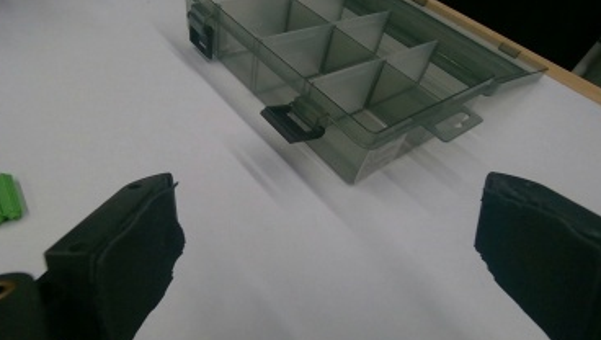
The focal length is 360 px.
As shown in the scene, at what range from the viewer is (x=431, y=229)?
194 millimetres

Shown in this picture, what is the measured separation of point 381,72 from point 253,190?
11.5 centimetres

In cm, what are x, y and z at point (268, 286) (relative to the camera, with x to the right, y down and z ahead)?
(-1.4, 5.1, 15.5)

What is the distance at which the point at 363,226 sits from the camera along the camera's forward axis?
0.611 feet

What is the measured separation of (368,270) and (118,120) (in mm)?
163

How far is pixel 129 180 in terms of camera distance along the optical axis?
0.586 ft

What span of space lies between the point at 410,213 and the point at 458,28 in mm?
278

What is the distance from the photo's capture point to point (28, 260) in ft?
0.469

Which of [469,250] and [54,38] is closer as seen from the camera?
[469,250]

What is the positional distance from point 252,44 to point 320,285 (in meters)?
0.146

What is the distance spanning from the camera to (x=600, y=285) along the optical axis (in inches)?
2.41

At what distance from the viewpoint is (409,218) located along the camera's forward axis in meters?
0.196

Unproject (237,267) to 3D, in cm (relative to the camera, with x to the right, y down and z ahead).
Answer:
(-2.8, 4.3, 15.9)

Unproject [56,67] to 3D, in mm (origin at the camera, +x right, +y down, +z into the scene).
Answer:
(-160, -67, 227)

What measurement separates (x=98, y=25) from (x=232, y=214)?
20.4cm

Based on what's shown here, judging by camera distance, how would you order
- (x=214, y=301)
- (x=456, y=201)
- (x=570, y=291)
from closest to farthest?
(x=570, y=291) → (x=214, y=301) → (x=456, y=201)

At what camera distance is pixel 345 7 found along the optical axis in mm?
313

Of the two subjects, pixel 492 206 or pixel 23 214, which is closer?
pixel 492 206

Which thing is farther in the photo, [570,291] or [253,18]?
[253,18]

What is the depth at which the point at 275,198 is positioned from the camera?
0.189 metres

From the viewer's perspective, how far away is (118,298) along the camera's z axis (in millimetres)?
64

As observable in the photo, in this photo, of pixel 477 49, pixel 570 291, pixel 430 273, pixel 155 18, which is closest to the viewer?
pixel 570 291

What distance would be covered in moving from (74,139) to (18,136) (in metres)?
0.027
